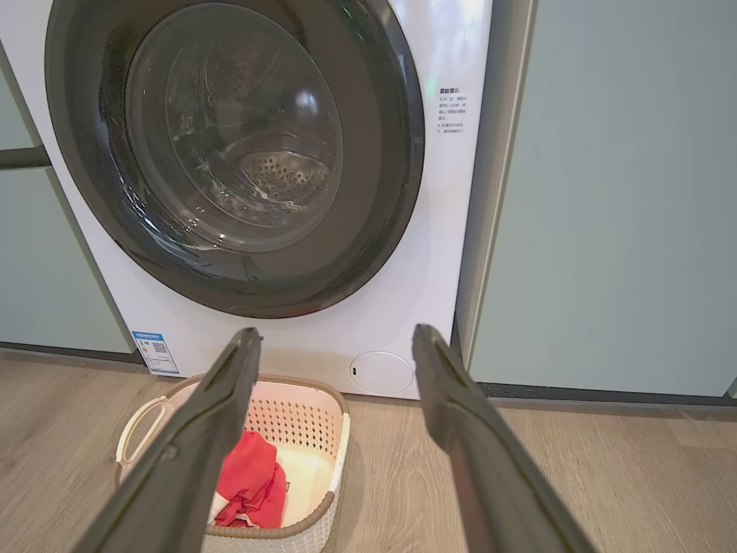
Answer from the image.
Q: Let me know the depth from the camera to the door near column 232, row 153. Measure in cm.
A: I'd estimate 50.4 centimetres.
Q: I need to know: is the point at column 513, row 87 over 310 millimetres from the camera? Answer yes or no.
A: Yes
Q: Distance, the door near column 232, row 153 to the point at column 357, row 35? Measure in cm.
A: Around 22.9 centimetres.
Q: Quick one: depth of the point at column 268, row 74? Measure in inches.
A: The camera is 17.4 inches from the point at column 268, row 74.
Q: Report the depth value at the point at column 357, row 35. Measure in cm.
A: It's 37.9 centimetres away.
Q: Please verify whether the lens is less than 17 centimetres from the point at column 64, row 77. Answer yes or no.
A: No
